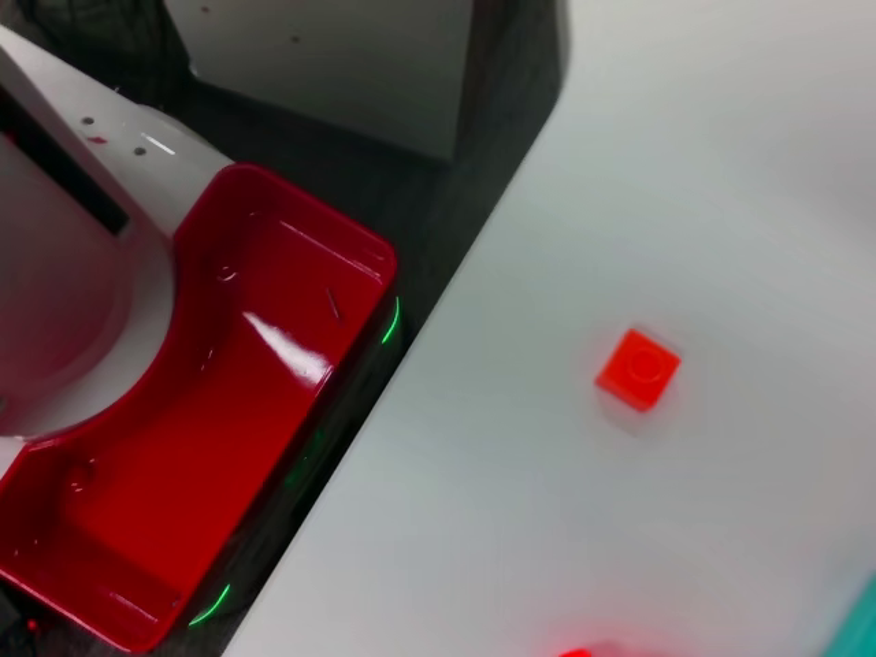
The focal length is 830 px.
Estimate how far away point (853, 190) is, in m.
0.230
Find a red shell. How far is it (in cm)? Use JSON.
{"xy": [207, 412], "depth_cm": 73.5}
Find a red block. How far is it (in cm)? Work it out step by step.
Position in the image: (639, 371)
Edges: (620, 399), (657, 342)
Size in the image = sqrt((657 - 620)**2 + (399 - 342)**2) = 68 px
Physical size ~ 1.8 cm
Depth = focal length * physical size / size in the image = 830 * 1.8 / 68 = 22.0 cm
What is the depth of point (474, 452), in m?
0.212
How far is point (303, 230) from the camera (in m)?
0.746
